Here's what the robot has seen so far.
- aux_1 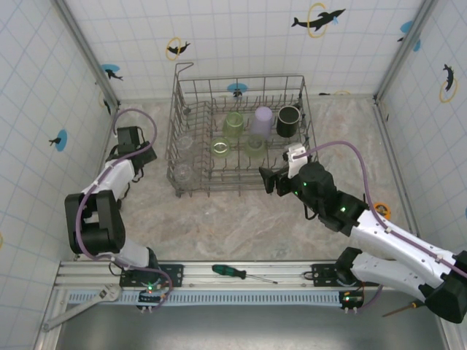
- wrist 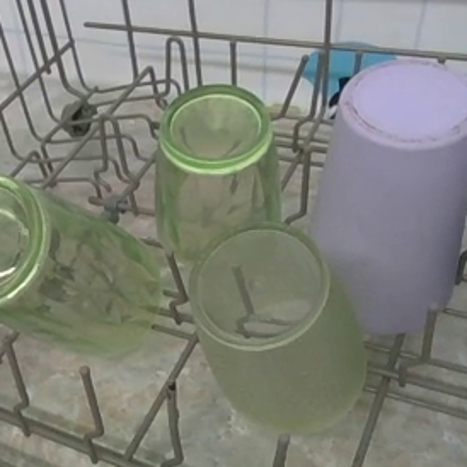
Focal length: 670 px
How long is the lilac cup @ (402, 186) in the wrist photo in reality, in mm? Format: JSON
{"result_mm": 150}
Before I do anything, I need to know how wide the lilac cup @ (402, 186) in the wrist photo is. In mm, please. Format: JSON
{"result_mm": 71}
